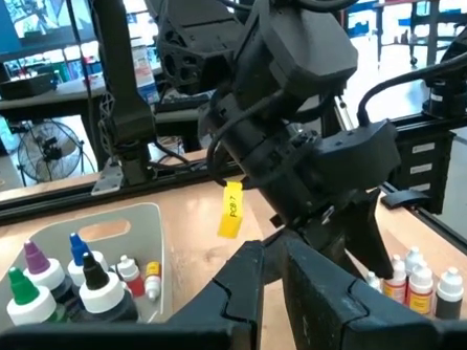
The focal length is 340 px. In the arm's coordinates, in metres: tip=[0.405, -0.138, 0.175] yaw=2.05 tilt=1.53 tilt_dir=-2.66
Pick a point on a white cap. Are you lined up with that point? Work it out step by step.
White cap: at (36, 311)
Where the gripper would land if lowered vertically: below the picture
Gap right in the picture ≈ -0.160 m
Gap up in the picture ≈ 0.083 m
Picture right, in the arm's axes = (cos(yaw), sin(yaw)) = (cos(2.05), sin(2.05)) = (-0.461, 0.887)
Picture up, in the arm's axes = (-sin(yaw), cos(yaw)) = (-0.887, -0.461)
Move = gap right · picture right + gap up · picture up = -0.160 · (-0.461, 0.887) + 0.083 · (-0.887, -0.461) = (0.000, -0.180) m
New position = tip + move = (0.405, -0.138) + (0.000, -0.180) = (0.405, -0.318) m
Distance to move = √(0.000² + (-0.180)²) = 0.180 m
Lined up (within 0.02 m)? 0.180 ≥ 0.02, so no
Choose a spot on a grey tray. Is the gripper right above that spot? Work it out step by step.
Grey tray: at (140, 243)
Where the gripper would land if lowered vertically: below the picture
Gap right in the picture ≈ -0.139 m
Gap up in the picture ≈ 0.237 m
Picture right, in the arm's axes = (cos(yaw), sin(yaw)) = (cos(2.05), sin(2.05)) = (-0.461, 0.887)
Picture up, in the arm's axes = (-sin(yaw), cos(yaw)) = (-0.887, -0.461)
Move = gap right · picture right + gap up · picture up = -0.139 · (-0.461, 0.887) + 0.237 · (-0.887, -0.461) = (-0.146, -0.233) m
New position = tip + move = (0.405, -0.138) + (-0.146, -0.233) = (0.259, -0.371) m
Distance to move = √((-0.146)² + (-0.233)²) = 0.275 m
Lined up (within 0.02 m)? 0.275 ≥ 0.02, so no
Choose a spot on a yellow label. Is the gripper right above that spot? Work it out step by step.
Yellow label: at (154, 266)
Where the gripper would land if lowered vertically: below the picture
Gap right in the picture ≈ -0.122 m
Gap up in the picture ≈ 0.212 m
Picture right, in the arm's axes = (cos(yaw), sin(yaw)) = (cos(2.05), sin(2.05)) = (-0.461, 0.887)
Picture up, in the arm's axes = (-sin(yaw), cos(yaw)) = (-0.887, -0.461)
Move = gap right · picture right + gap up · picture up = -0.122 · (-0.461, 0.887) + 0.212 · (-0.887, -0.461) = (-0.132, -0.206) m
New position = tip + move = (0.405, -0.138) + (-0.132, -0.206) = (0.273, -0.344) m
Distance to move = √((-0.132)² + (-0.206)²) = 0.245 m
Lined up (within 0.02 m)? 0.245 ≥ 0.02, so no
